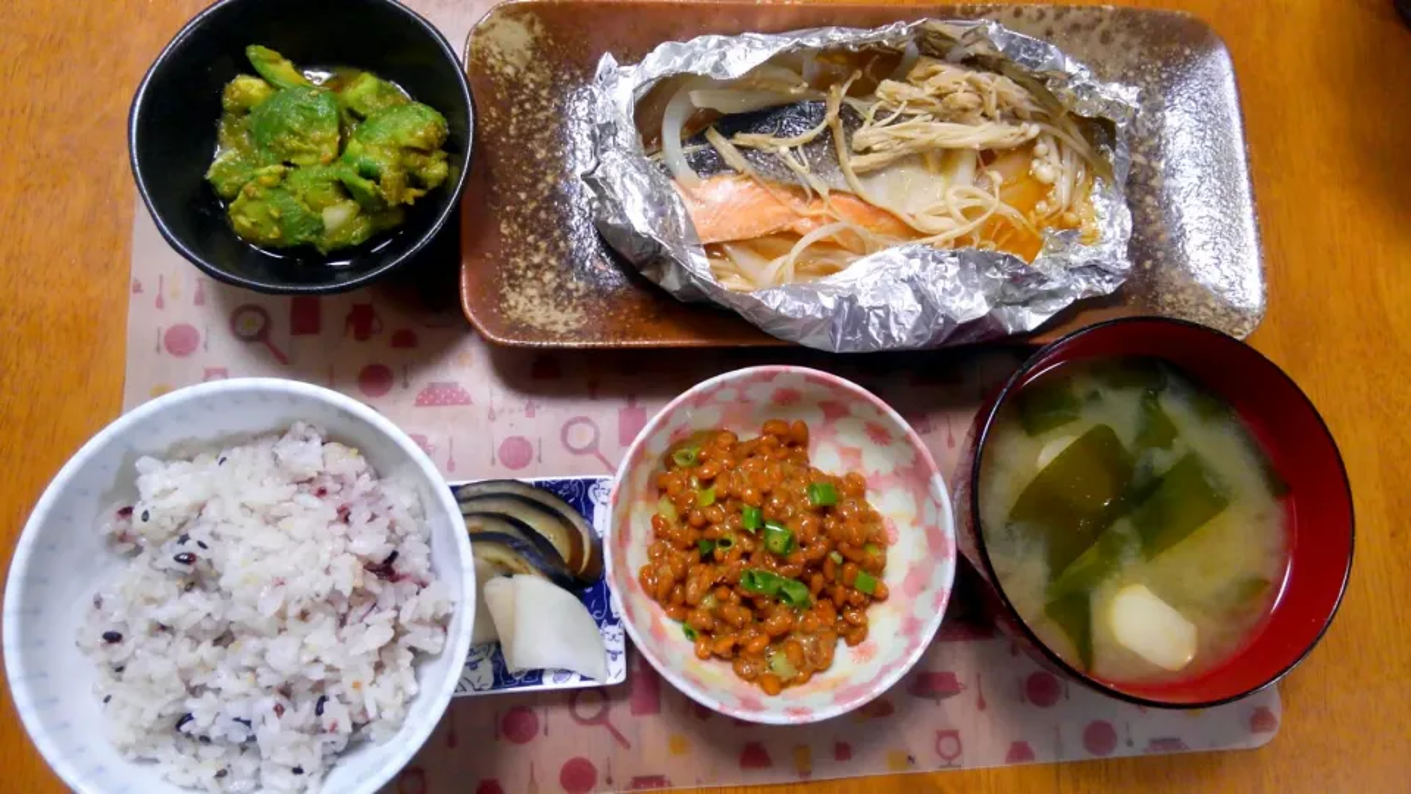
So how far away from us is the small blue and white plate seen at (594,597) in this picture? The small blue and white plate seen at (594,597) appears at a camera distance of 35 centimeters.
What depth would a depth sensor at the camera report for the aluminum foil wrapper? Seen from the camera, the aluminum foil wrapper lies at a depth of 37 centimeters.
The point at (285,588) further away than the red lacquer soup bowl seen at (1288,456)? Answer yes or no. no
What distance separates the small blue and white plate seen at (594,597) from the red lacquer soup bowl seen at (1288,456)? The direct distance between the small blue and white plate seen at (594,597) and the red lacquer soup bowl seen at (1288,456) works out to 22 centimeters.
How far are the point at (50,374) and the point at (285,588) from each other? The straight-line distance between the point at (50,374) and the point at (285,588) is 15 centimeters.
